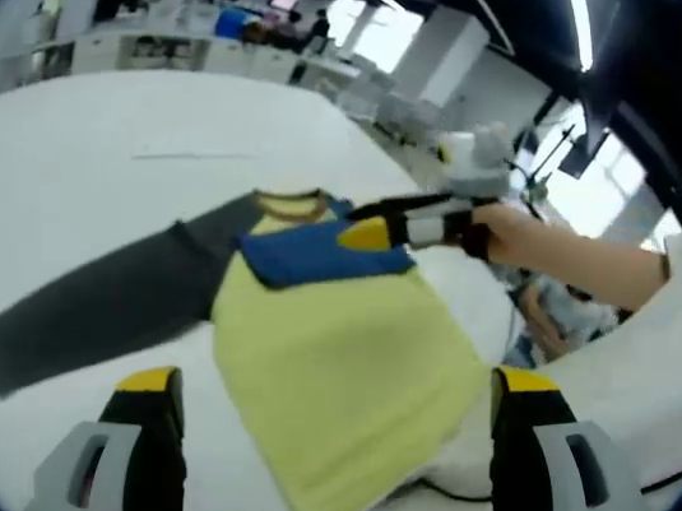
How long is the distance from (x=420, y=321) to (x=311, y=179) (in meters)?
0.337

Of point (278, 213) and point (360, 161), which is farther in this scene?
point (360, 161)

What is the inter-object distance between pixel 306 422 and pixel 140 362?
0.169 meters

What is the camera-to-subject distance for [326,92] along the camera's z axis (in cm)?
196.6

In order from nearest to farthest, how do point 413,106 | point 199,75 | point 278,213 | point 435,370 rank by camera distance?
point 435,370
point 278,213
point 199,75
point 413,106

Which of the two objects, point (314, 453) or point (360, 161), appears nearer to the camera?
point (314, 453)

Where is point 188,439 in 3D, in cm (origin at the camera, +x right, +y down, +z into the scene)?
(-13.0, 15.7, 16.4)

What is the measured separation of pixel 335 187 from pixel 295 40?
2310 mm

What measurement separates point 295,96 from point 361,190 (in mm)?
598

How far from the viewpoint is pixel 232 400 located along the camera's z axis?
0.208 metres

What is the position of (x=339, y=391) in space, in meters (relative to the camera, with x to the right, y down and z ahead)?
(-0.001, 0.145, 0.263)

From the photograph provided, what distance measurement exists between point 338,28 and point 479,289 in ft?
20.725

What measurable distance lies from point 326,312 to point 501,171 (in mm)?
253

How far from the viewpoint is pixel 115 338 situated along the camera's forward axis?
0.181 metres

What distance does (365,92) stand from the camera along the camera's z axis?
2.035 metres

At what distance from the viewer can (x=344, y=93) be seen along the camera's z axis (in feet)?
6.330

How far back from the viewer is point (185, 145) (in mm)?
414

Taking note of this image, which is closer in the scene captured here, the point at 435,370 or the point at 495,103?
the point at 435,370

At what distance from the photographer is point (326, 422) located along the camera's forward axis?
23.4 centimetres

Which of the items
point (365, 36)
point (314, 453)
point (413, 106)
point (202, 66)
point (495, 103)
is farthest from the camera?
point (365, 36)

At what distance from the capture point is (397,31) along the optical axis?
3.920 meters

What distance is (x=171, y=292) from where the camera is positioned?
0.801 ft

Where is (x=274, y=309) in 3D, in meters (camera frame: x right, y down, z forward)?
(-0.075, 0.060, 0.296)
